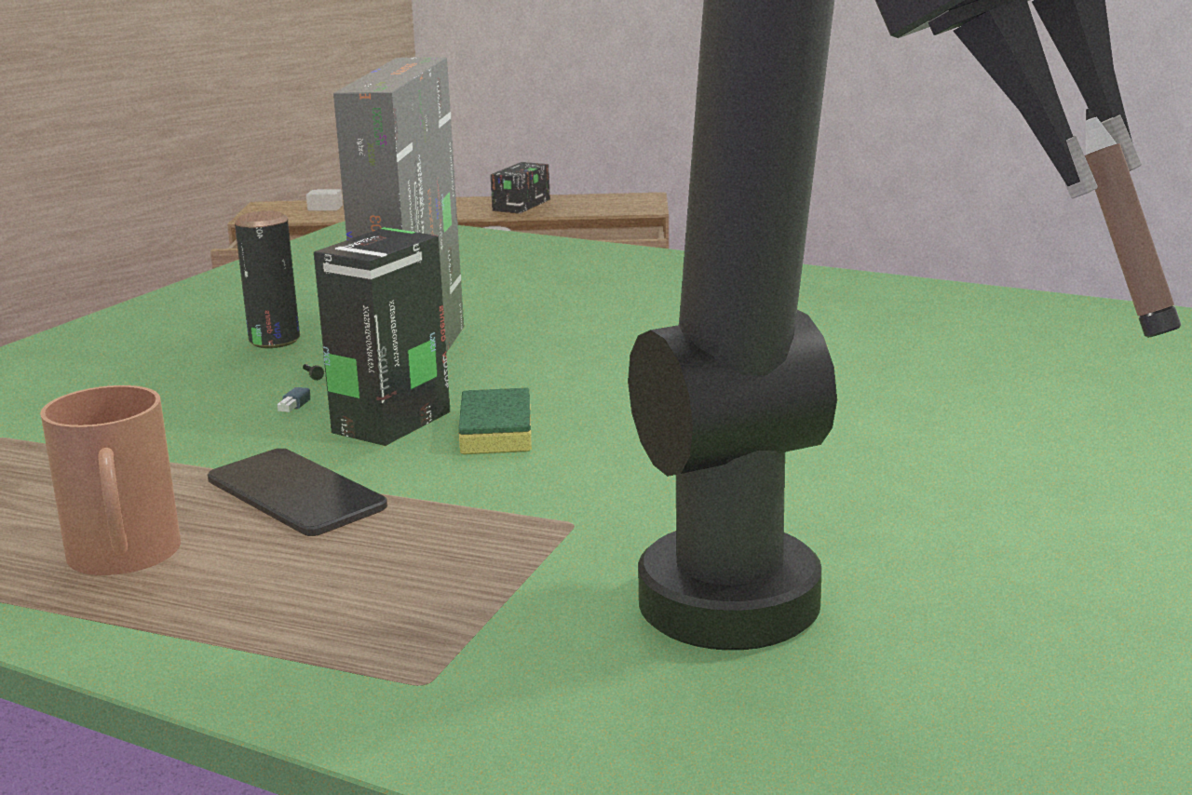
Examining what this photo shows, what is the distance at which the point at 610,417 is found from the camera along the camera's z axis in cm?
130.7

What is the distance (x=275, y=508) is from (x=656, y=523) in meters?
0.293

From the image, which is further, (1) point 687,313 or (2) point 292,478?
(2) point 292,478

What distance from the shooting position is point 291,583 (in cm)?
103.0

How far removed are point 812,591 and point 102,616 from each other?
0.475 m

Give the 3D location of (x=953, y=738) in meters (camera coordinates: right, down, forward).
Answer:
(0.202, 0.193, 0.832)

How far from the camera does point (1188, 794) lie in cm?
77.8

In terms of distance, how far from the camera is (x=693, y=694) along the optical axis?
0.882 meters

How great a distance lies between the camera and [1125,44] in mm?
3056

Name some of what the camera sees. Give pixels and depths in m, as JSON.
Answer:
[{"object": "bolt", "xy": [314, 371], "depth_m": 1.414}]

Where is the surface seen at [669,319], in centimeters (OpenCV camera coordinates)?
(7.8, -8.3, 156.7)

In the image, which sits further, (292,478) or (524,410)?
(524,410)

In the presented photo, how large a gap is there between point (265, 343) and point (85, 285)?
2918mm

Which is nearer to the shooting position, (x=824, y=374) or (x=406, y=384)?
(x=824, y=374)

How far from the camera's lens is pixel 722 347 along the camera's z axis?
873 millimetres

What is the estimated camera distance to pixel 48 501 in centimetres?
117.2

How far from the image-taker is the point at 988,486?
1.148 metres

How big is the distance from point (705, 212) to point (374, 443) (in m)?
0.515
